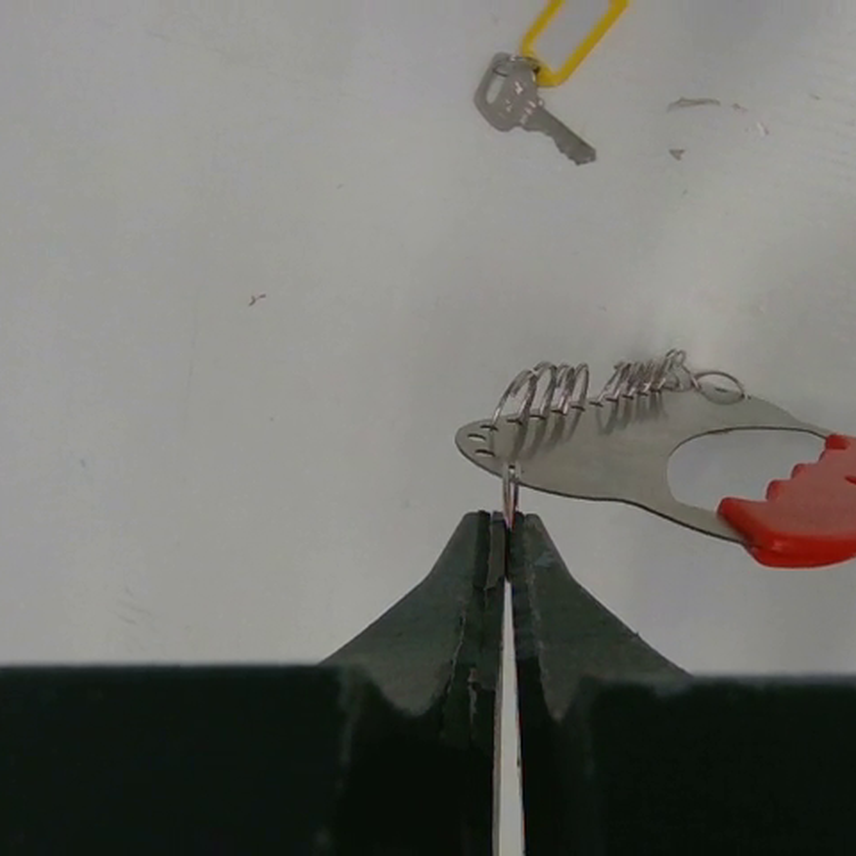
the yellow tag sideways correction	1.1cm to the right
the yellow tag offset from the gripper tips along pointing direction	19.7cm
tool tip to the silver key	19.7cm
